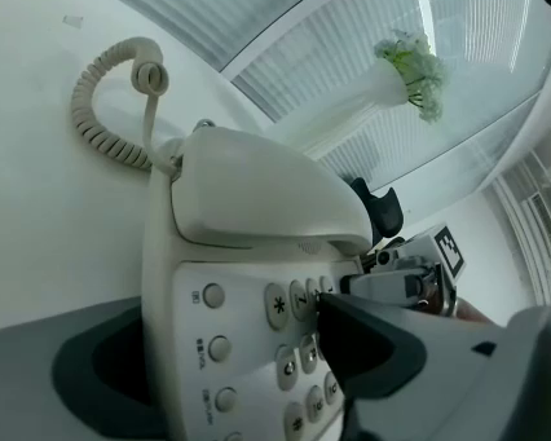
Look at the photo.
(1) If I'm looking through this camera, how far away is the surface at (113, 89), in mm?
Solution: ~108 mm
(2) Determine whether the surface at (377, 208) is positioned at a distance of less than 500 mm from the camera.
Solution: no
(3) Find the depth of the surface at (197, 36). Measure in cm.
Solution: ~26.7 cm
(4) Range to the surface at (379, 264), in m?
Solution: ~0.247 m
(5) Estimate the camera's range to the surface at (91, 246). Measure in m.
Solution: ~0.075 m
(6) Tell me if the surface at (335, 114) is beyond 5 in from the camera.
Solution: yes
